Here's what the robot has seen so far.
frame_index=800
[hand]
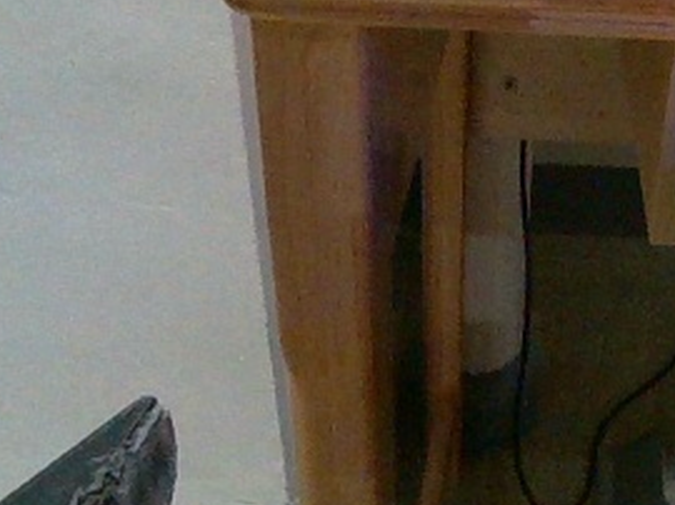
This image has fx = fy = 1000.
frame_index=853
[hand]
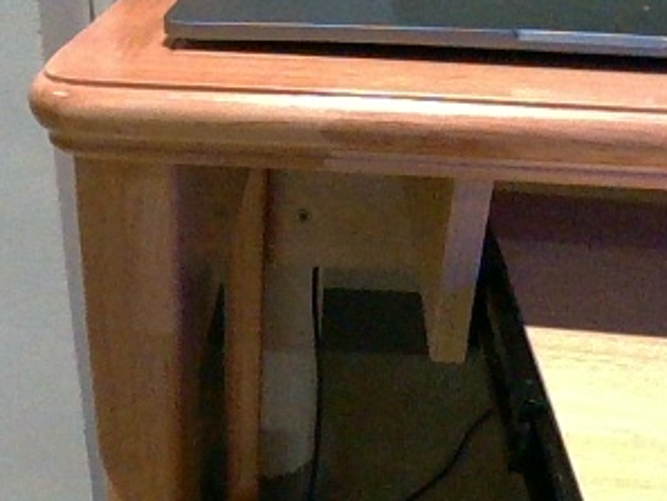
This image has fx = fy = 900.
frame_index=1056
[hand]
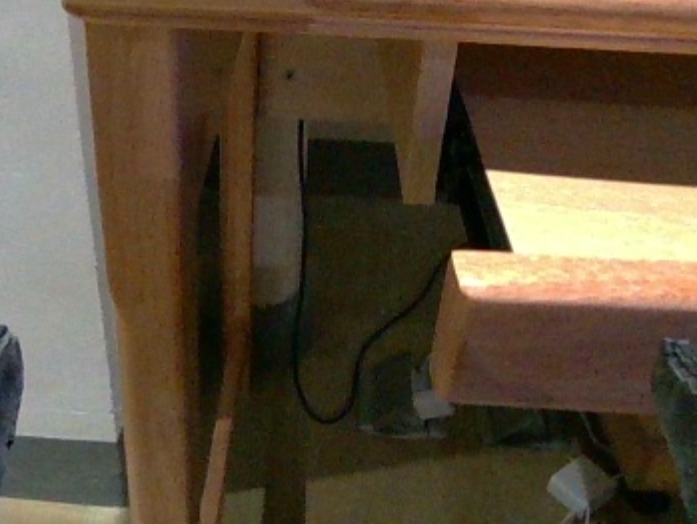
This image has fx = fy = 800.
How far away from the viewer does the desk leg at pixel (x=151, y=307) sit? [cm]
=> 38.7 centimeters.
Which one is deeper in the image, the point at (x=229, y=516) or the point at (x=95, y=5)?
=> The point at (x=229, y=516).
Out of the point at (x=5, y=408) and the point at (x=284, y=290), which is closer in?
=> The point at (x=5, y=408).
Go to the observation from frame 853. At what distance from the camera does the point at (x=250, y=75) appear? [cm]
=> 31.1 centimeters.
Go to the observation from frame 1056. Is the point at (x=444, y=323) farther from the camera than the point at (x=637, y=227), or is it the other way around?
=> The point at (x=637, y=227).
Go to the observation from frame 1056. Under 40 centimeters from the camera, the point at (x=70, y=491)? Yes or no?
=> No.
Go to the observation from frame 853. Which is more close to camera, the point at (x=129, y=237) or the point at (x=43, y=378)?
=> The point at (x=129, y=237).
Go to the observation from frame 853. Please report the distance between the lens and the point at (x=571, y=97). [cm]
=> 30.6 centimeters.
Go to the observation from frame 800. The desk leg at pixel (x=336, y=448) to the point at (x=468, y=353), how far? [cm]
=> 64.4 centimeters.
